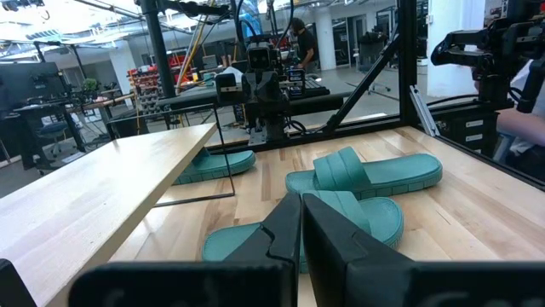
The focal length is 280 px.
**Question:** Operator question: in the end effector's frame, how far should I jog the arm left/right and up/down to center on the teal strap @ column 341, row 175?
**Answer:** Right by 4.2in and down by 5.5in

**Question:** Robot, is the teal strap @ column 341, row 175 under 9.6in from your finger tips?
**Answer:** No

